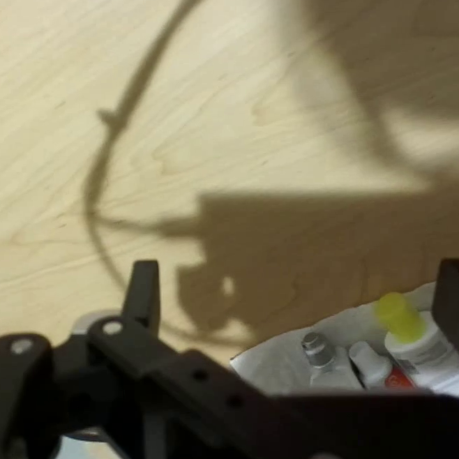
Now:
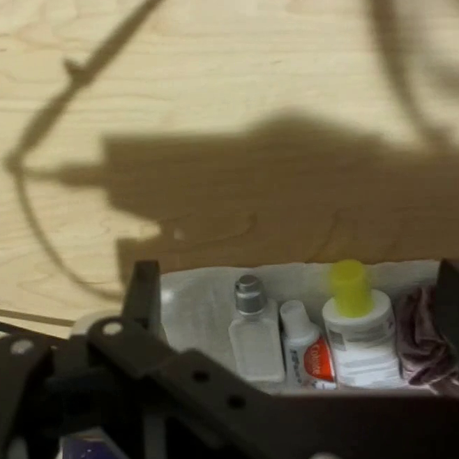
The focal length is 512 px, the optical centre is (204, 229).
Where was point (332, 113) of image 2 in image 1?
[323, 184]
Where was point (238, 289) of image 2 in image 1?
[305, 348]
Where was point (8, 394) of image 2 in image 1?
on the gripper
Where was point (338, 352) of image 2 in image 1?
[415, 376]
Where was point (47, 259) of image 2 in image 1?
hidden
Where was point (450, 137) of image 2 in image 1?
[428, 169]
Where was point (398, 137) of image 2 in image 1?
[384, 183]
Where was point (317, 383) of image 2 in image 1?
hidden
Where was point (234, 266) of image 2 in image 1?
[295, 329]
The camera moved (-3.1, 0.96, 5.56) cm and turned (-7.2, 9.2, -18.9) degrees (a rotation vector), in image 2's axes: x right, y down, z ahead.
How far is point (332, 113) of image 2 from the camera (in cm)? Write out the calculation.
In image 1: (323, 184)
Lens distortion: small
With the camera's turn undone = (323, 184) rotated by (7.2, -9.2, 18.9) degrees = (260, 149)
Disparity in x = 260 - 332 = -72 px
Pixels from centre = 260 - 204 = 56 px
Depth = (focal length * move right - pixels from centre * move ahead) / disparity = (512 * (-3.1) - 56 * 5.56) / (-72) = (-1587.2 - 311.36) / (-72) = -1898.56 / (-72) = 26.4 cm
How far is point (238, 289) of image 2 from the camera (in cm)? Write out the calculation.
In image 1: (305, 348)
Lens distortion: small
With the camera's turn undone = (305, 348) rotated by (7.2, -9.2, 18.9) degrees = (190, 294)
Disparity in x = 190 - 238 = -48 px
Pixels from centre = 190 - 204 = -14 px
Depth = (focal length * move right - pixels from centre * move ahead) / disparity = (512 * (-3.1) - (-14) * 5.56) / (-48) = (-1587.2 - (-77.84)) / (-48) = -1509.36 / (-48) = 31.4 cm
